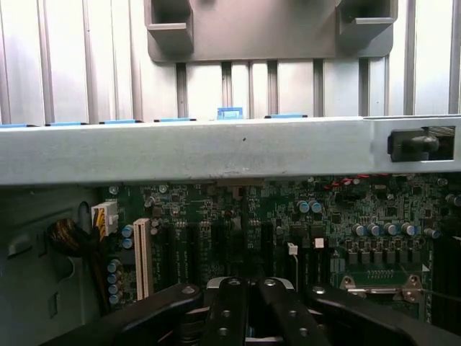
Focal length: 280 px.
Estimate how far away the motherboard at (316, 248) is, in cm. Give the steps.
Real size ≈ 27.4 cm
Opposite edges: (106, 250), (433, 247)
Size in pixels = √((433 - 106)² + (250 - 247)²) = 327 px
Distance from the camera = focal length × real size / size in pixels = 280 × 27.4 / 327 = 23.5 cm
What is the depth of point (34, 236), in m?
0.165
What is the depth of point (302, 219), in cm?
23.4
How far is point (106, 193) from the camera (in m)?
0.235
